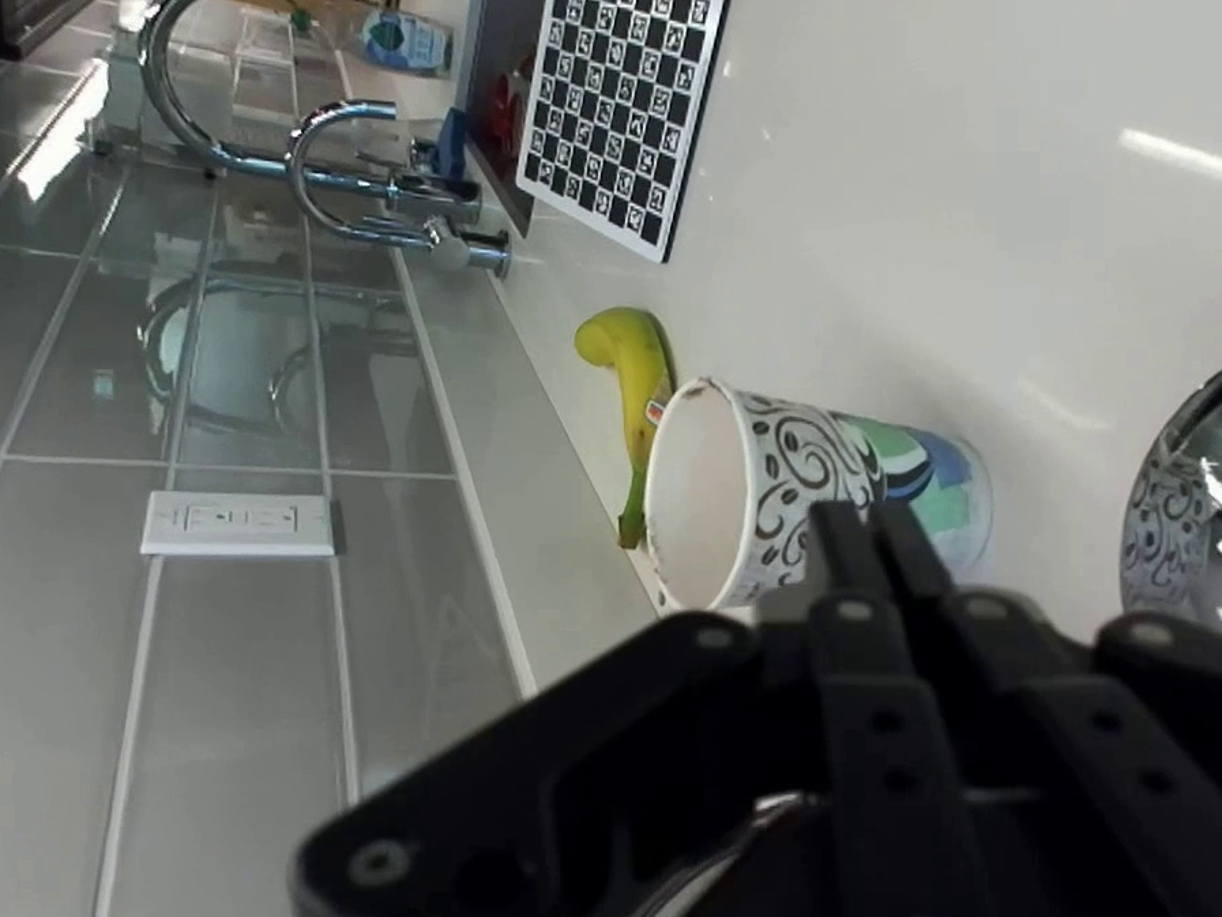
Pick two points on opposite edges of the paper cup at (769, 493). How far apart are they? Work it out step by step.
True size ≈ 13.5 cm
Opposite edges: (646, 493), (989, 493)
Size in pixels = 989 − 646 = 343 px
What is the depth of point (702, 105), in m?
0.659
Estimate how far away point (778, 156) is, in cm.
56.7
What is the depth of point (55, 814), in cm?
46.2
